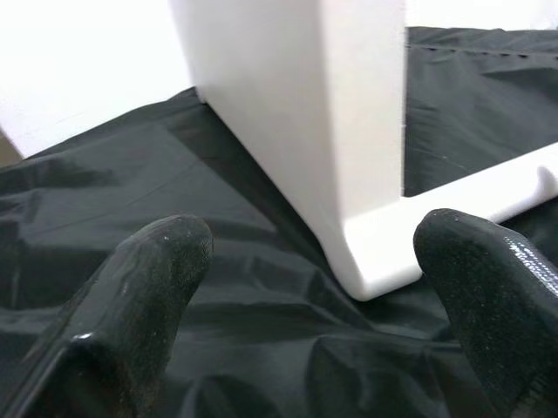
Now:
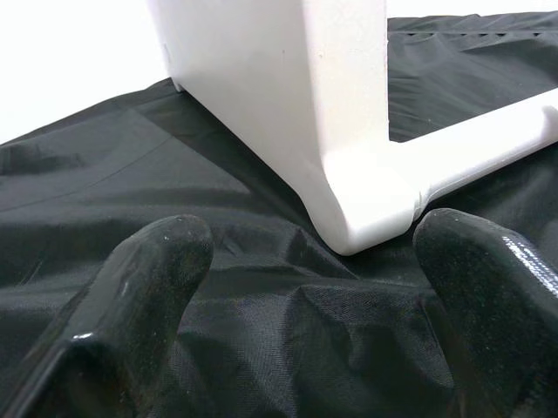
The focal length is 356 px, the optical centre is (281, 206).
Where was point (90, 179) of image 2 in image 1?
[124, 201]
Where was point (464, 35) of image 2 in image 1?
[486, 54]
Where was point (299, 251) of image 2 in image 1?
[318, 291]
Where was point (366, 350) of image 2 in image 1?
[375, 395]
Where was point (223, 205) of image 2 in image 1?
[249, 240]
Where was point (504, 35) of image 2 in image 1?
[526, 57]
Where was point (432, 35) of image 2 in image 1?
[453, 52]
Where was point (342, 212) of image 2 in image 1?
[358, 268]
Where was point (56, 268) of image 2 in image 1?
hidden
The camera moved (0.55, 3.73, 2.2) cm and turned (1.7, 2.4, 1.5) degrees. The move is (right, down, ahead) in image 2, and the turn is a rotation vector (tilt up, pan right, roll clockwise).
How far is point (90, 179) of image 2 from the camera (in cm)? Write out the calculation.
Same point in image 1: (124, 201)
Lens distortion: small
Without the rotation = (124, 201) rotated by (-1.7, -2.4, -1.5) degrees = (106, 216)
Disparity in y = 216 - 179 = 37 px
Pixels from centre = 216 - 206 = 10 px
Depth = (focal length * move down - pixels from centre * move ahead) / disparity = (356 * 3.73 - 10 * 2.2) / 37 = (1327.88 - 22) / 37 = 1305.88 / 37 = 35.3 cm
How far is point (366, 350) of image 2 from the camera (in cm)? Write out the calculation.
Same point in image 1: (375, 395)
Lens distortion: small
Without the rotation = (375, 395) rotated by (-1.7, -2.4, -1.5) degrees = (366, 404)
Disparity in y = 404 - 350 = 54 px
Pixels from centre = 404 - 206 = 198 px
Depth = (focal length * move down - pixels from centre * move ahead) / disparity = (356 * 3.73 - 198 * 2.2) / 54 = (1327.88 - 435.6) / 54 = 892.28 / 54 = 16.5 cm
